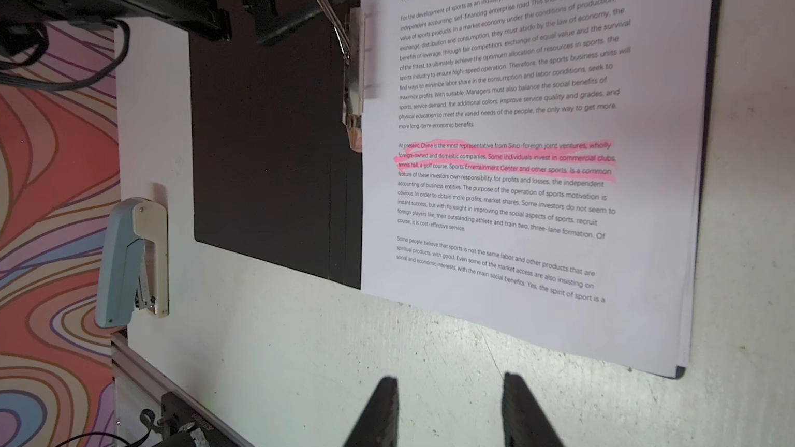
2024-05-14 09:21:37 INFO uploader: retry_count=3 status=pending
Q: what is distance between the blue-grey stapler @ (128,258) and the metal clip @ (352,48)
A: 39.8 cm
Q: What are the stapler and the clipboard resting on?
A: A white tabletop
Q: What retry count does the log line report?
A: The log line reports a retry count of 3.
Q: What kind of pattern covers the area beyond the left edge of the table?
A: Colourful swirling curves
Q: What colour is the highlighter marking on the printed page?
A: The highlighter marking is pink.
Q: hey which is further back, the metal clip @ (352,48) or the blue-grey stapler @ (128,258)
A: The more distant is the blue-grey stapler.
